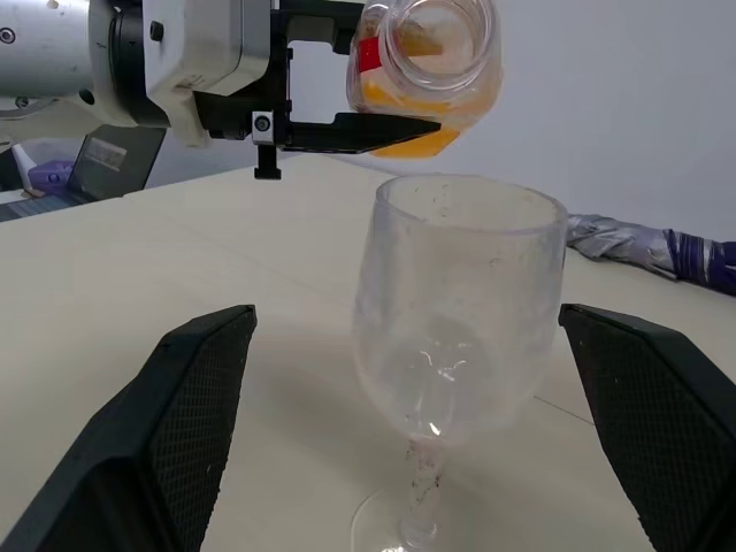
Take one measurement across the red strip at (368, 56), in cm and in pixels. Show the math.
Real span ≈ 1.2 cm
Endpoints: (366, 39), (370, 69)
Span in pixels = √((370 − 366)² + (69 − 39)²) = 30 px
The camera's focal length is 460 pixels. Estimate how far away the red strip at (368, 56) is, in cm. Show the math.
Depth = focal length × real span / span in pixels = 460 × 1.2 / 30 = 18.4 cm
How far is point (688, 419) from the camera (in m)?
0.064
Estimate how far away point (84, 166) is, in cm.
100.9
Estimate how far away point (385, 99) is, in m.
0.190
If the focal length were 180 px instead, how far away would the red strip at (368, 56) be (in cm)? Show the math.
Depth = focal length × real span / span in pixels = 180 × 1.2 / 30 = 7.2 cm
